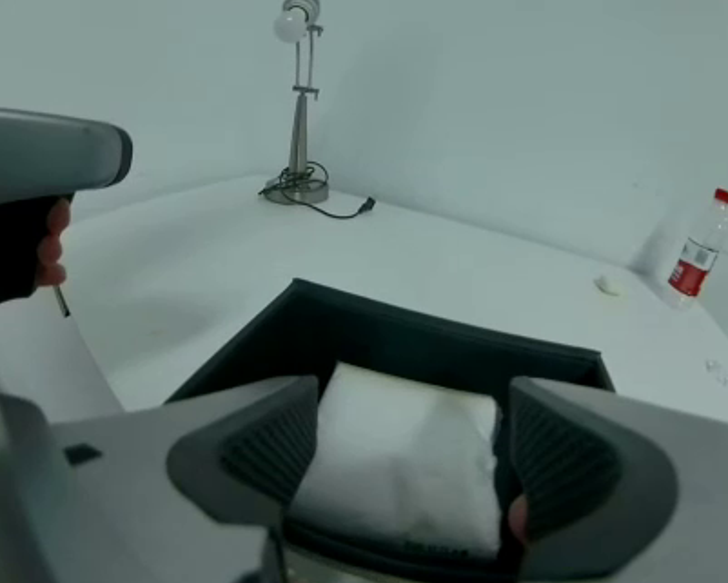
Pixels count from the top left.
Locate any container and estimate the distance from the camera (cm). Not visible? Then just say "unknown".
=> (447, 324), 16.5 centimetres
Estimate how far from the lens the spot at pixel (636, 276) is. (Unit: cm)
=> 41.0 centimetres.
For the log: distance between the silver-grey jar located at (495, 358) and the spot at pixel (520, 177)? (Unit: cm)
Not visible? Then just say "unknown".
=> unknown
